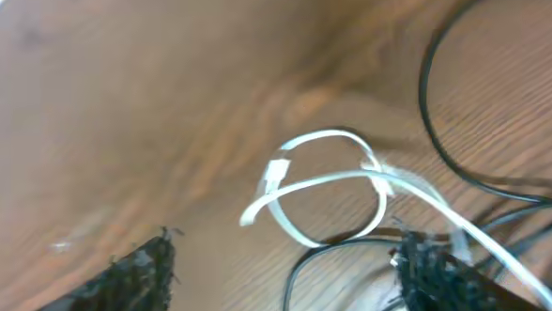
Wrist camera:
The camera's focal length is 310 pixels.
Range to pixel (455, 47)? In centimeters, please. Depth: 22.7 cm.
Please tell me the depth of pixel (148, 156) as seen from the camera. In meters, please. Close to 0.293 m.
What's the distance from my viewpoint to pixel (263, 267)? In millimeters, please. Pixel (263, 267) sits about 257 mm away.
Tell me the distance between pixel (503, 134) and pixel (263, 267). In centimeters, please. Around 21.0 cm.
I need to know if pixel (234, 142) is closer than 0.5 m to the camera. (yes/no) yes
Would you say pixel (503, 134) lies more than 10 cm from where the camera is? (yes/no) yes
